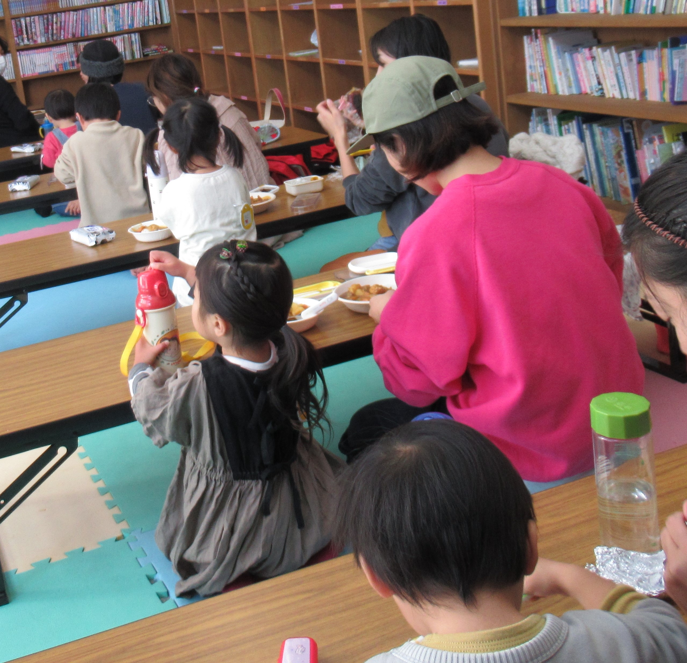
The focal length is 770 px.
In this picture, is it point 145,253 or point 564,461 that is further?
point 145,253

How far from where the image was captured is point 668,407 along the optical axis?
2025 millimetres

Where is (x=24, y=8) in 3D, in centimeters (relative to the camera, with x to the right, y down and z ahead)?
(-291, -295, 702)

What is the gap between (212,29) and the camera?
7262 mm

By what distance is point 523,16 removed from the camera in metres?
3.56

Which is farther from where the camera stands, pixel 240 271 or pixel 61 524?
pixel 61 524

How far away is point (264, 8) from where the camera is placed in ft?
19.3

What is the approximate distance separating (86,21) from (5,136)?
2187 millimetres

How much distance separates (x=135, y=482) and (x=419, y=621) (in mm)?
1806

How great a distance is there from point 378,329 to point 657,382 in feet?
3.42

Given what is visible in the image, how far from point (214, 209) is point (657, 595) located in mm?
1943

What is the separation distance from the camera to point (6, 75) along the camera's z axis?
7.02 meters

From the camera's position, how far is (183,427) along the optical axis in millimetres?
1552

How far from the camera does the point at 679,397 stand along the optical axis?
81.7 inches

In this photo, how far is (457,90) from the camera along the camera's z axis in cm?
149

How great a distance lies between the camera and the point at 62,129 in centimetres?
479

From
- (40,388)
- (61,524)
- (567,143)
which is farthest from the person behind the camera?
(567,143)

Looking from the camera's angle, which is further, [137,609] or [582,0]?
[582,0]

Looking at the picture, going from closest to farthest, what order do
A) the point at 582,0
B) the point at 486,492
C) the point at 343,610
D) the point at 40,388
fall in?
the point at 486,492 → the point at 343,610 → the point at 40,388 → the point at 582,0

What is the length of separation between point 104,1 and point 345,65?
3248 mm

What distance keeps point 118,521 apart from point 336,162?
10.9 feet

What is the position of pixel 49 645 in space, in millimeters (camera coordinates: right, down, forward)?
(-655, 699, 1711)

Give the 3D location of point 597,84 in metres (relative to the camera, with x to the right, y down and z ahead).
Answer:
(1.13, -1.10, 3.43)
